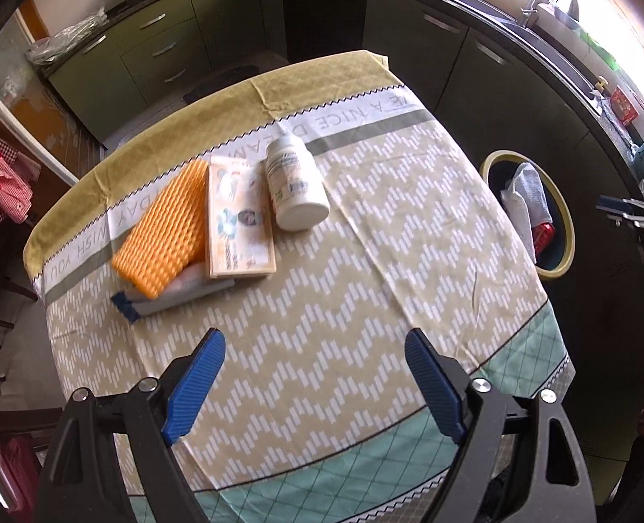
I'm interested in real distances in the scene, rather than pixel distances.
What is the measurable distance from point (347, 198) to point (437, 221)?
95 millimetres

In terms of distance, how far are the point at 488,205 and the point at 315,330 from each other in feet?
0.778

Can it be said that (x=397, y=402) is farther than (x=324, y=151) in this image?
No

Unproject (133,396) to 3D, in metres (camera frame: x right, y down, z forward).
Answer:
(-0.062, 0.044, 0.061)

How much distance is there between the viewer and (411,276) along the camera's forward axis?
22.9 cm

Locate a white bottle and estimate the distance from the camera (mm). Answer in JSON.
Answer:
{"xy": [293, 185], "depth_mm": 201}

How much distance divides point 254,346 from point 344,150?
21.9 cm

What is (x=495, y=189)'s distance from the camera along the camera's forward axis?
366 millimetres

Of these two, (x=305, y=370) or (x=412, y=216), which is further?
(x=412, y=216)

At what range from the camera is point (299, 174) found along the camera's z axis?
0.671 feet

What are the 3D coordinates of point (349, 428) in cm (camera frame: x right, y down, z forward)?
(2.4, 14.2, 19.0)

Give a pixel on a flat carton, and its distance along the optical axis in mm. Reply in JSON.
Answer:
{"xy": [238, 217], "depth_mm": 210}

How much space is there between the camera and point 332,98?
290mm

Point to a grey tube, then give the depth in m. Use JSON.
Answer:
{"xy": [176, 298], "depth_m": 0.202}

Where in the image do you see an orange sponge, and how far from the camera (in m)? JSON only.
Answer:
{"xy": [164, 228], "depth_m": 0.186}

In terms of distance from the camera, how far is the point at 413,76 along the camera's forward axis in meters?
0.690

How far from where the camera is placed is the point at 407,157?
0.269m

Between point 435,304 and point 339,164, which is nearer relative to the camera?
point 435,304

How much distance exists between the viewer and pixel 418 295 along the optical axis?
0.736 feet

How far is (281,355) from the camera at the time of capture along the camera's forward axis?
0.208m

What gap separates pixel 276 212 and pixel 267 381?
0.141 meters

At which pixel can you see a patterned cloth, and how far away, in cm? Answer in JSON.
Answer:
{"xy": [359, 283], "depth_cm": 22.7}
